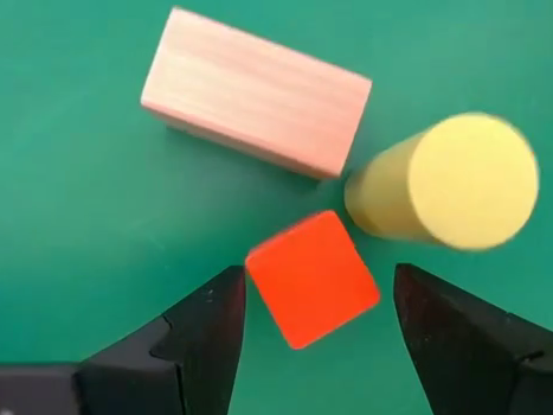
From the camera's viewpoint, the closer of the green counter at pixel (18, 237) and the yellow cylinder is the yellow cylinder.
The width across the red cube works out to 2.7 centimeters.
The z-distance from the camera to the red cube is 9.8 centimeters.
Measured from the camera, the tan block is 10.3 centimeters away.
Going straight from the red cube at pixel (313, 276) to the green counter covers 10.0 centimeters.
